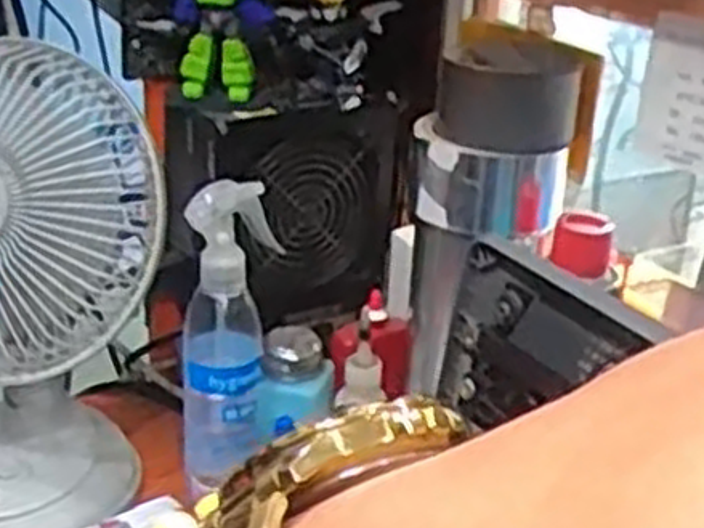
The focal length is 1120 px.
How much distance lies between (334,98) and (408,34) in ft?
0.220

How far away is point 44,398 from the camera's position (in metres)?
0.766

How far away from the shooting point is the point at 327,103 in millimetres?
779

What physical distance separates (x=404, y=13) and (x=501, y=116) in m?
0.139

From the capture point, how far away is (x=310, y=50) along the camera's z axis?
77.3 cm

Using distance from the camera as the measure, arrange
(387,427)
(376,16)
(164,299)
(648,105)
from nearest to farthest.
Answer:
(387,427) < (648,105) < (376,16) < (164,299)

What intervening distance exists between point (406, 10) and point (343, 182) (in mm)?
128

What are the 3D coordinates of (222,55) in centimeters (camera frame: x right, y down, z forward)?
(-8.7, -13.9, 74.5)

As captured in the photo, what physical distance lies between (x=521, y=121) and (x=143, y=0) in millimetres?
272

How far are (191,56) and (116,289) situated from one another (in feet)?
0.571

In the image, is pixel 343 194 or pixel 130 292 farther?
pixel 343 194

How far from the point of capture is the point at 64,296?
657mm

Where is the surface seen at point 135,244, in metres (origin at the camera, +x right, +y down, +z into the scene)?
(-0.130, -0.012, 0.673)

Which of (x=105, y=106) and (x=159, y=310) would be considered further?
(x=159, y=310)

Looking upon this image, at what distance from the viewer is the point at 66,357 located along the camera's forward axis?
0.685 m

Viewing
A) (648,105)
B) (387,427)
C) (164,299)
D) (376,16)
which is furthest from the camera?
(164,299)

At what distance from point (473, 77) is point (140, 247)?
0.223m

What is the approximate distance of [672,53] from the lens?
0.614 meters

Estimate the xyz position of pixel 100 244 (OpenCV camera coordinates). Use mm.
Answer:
(-152, -12, 675)

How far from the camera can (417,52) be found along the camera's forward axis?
30.55 inches

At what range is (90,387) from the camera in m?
0.881

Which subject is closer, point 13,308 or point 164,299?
point 13,308

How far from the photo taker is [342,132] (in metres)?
0.785
